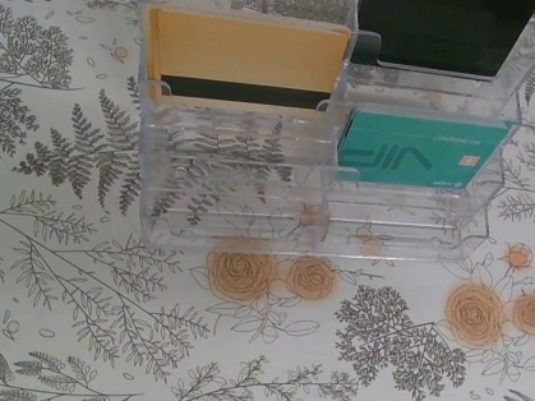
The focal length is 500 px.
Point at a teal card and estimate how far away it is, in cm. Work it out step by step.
Pixel: (393, 150)
Edge pixels: (341, 144), (488, 157)
Apparent size = √((488 − 341)² + (157 − 144)²) = 148 px
Physical size ≈ 8.5 cm
Depth = focal length × physical size ÷ apparent size = 500 × 8.5 ÷ 148 = 28.7 cm
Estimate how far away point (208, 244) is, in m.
0.287
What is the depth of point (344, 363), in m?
0.284
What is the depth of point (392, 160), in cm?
27.7
